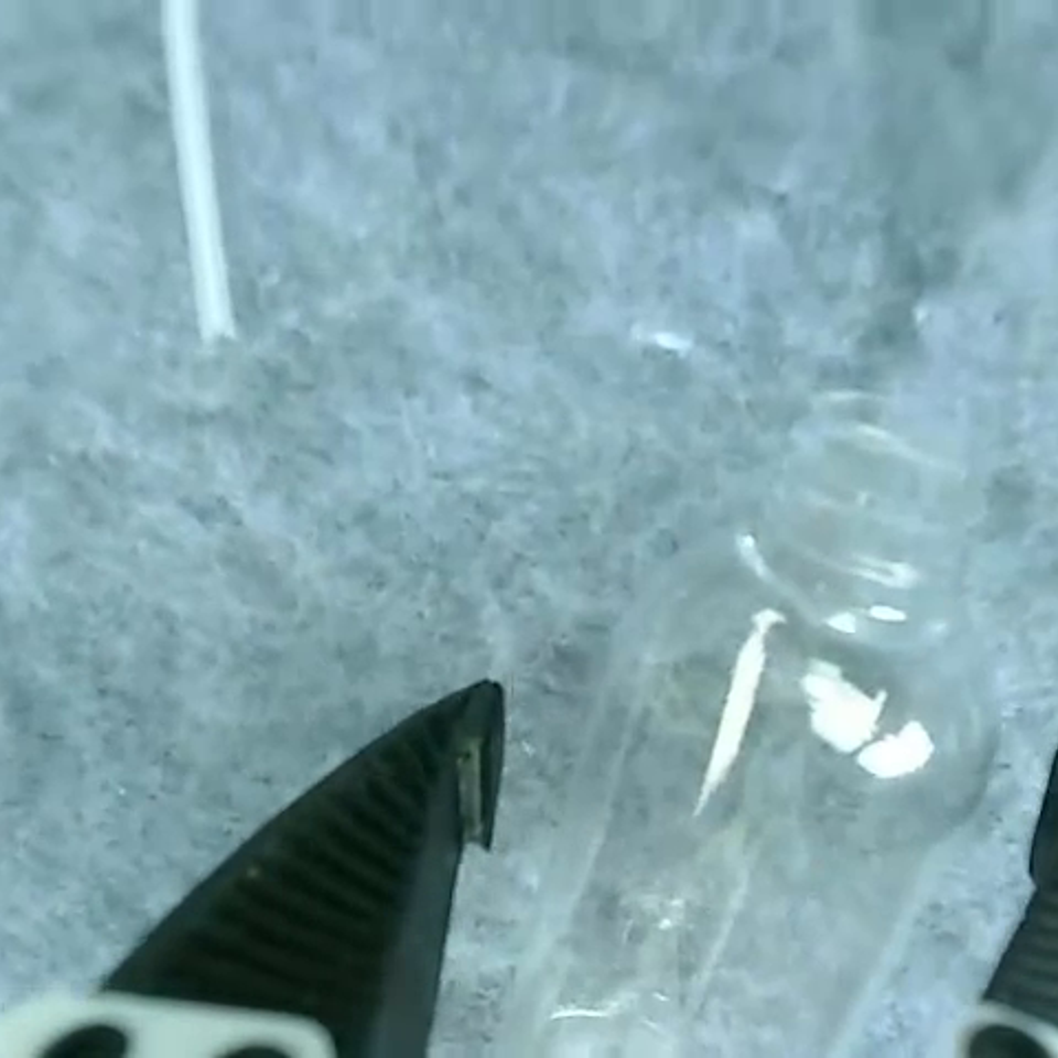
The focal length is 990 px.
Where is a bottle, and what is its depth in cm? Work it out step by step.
Pixel: (792, 732)
Endpoints: (599, 700), (971, 809)
Size in the image = sqrt((971 - 599)**2 + (809 - 700)**2) = 388 px
True size ~ 5.4 cm
Distance from the camera = focal length * true size / size in the image = 990 * 5.4 / 388 = 13.8 cm
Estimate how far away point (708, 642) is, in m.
0.129
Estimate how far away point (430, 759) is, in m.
0.109
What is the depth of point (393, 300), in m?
0.112
